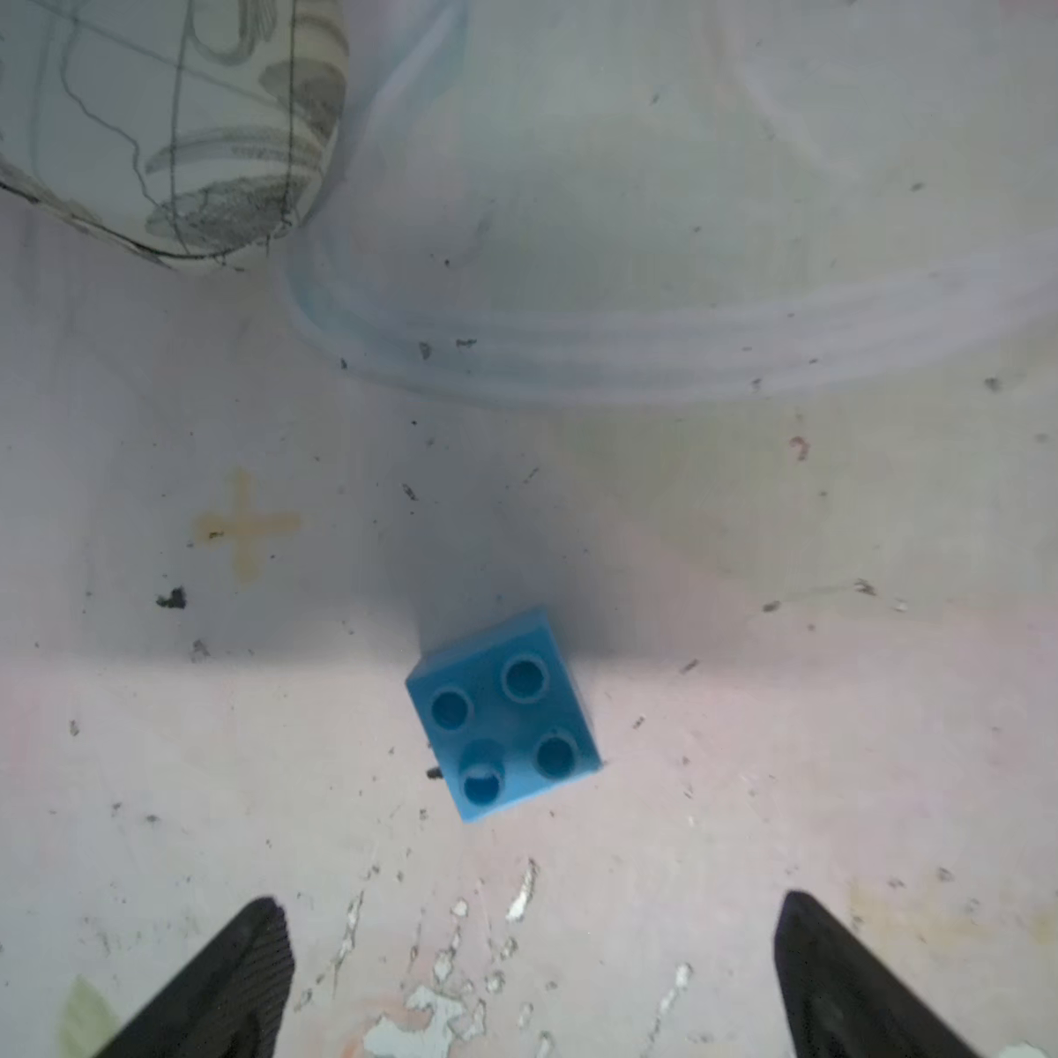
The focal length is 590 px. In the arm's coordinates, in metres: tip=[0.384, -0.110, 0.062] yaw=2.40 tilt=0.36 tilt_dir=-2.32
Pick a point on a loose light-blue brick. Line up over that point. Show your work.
Loose light-blue brick: pixel (501, 716)
Where the gripper would land: (529, 806)
Gap right in the image ~ -0.006 m
Gap up in the image ~ 0.018 m
Image right, in the arm's axes = (cos(yaw), sin(yaw)) = (cos(2.40), sin(2.40)) = (-0.737, 0.675)
Image up, in the arm's axes = (-sin(yaw), cos(yaw)) = (-0.675, -0.737)
Move = gap right * image right + gap up * image up = -0.006 * (-0.737, 0.675) + 0.018 * (-0.675, -0.737) = (-0.008, -0.017) m
New position = tip + move = (0.384, -0.110) + (-0.008, -0.017) = (0.376, -0.127) m
Length of the move = sqrt((-0.008)**2 + (-0.017)**2) = 0.019 m
Lined up before moving (within 0.02 m)? 0.019 < 0.02, so yes
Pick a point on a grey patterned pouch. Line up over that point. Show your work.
Grey patterned pouch: pixel (113, 121)
Where the gripper would land: (529, 806)
Gap right in the image ~ -0.068 m
Gap up in the image ~ 0.118 m
Image right, in the arm's axes = (cos(yaw), sin(yaw)) = (cos(2.40), sin(2.40)) = (-0.737, 0.675)
Image up, in the arm's axes = (-sin(yaw), cos(yaw)) = (-0.675, -0.737)
Move = gap right * image right + gap up * image up = -0.068 * (-0.737, 0.675) + 0.118 * (-0.675, -0.737) = (-0.030, -0.133) m
New position = tip + move = (0.384, -0.110) + (-0.030, -0.133) = (0.354, -0.243) m
Length of the move = sqrt((-0.030)**2 + (-0.133)**2) = 0.136 m
Lined up before moving (within 0.02 m)? 0.136 >= 0.02, so no
